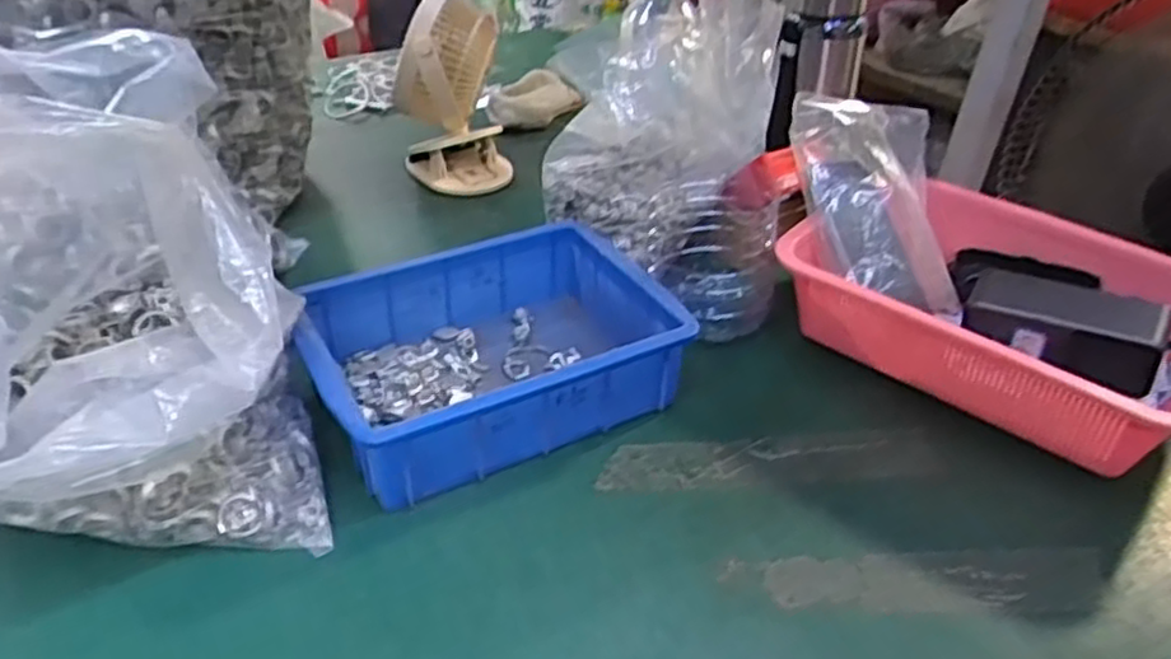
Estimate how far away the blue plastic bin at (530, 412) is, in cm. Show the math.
Opposite edges: (327, 409), (658, 282)
Real size ≈ 25.5 cm
Size in the image = √((658 − 327)² + (409 − 282)²) = 355 px
Focal length ≈ 830 px
Distance from the camera = focal length × real size ÷ size in the image = 830 × 25.5 ÷ 355 = 59.6 cm
